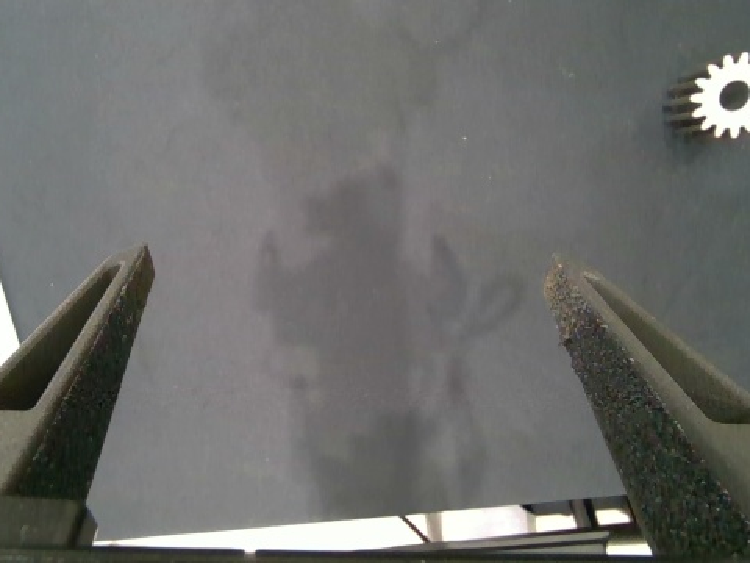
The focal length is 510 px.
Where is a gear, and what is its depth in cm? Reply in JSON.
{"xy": [724, 99], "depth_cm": 27.2}
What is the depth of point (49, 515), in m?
0.063
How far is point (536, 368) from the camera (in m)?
0.327
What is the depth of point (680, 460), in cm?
7.7
